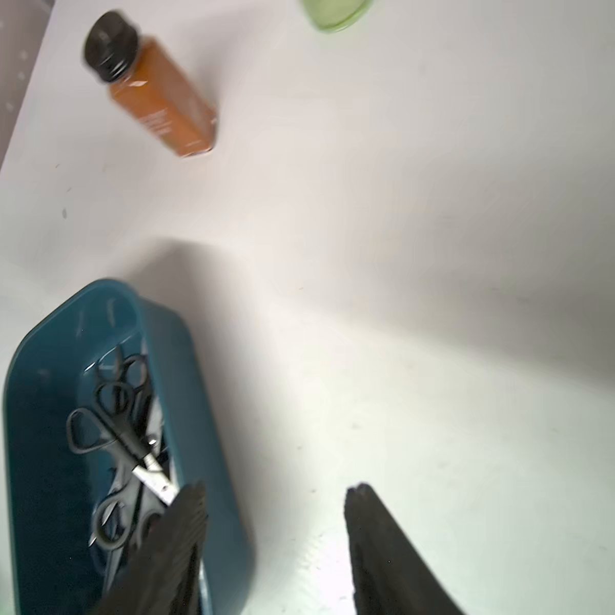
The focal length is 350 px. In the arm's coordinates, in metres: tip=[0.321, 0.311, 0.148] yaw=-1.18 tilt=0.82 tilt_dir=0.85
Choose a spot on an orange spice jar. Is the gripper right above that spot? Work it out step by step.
Orange spice jar: at (152, 90)
Spot straight below the gripper: (362, 447)
Gap right in the image ≈ -0.124 m
Gap up in the image ≈ 0.234 m
Image right, in the arm's axes = (cos(yaw), sin(yaw)) = (cos(-1.18), sin(-1.18)) = (0.381, -0.925)
Image up, in the arm's axes = (-sin(yaw), cos(yaw)) = (0.925, 0.381)
Move = gap right · image right + gap up · image up = -0.124 · (0.381, -0.925) + 0.234 · (0.925, 0.381) = (0.169, 0.204) m
Goal = tip + move = (0.321, 0.311) + (0.169, 0.204) = (0.490, 0.515) m
Distance to move = √(0.169² + 0.204²) = 0.265 m
Lined up (within 0.02 m)? 0.265 ≥ 0.02, so no
